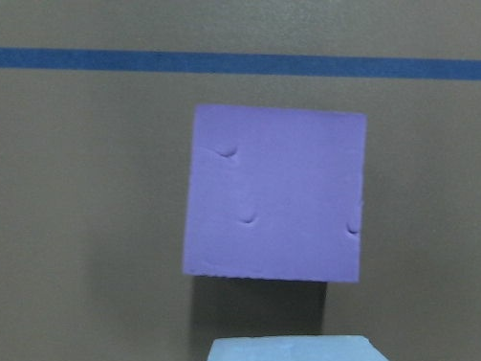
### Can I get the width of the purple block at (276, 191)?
6.0 cm

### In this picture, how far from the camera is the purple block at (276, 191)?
15.2 cm

